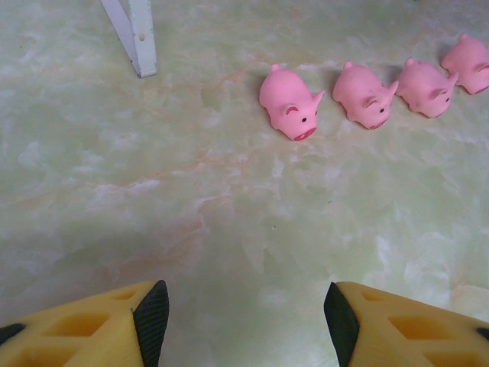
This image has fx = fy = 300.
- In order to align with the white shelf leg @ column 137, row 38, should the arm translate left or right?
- left
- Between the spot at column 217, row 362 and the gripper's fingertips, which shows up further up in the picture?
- the gripper's fingertips
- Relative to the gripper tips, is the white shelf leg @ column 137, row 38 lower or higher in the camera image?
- higher
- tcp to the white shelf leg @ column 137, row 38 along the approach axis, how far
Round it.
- 4 in
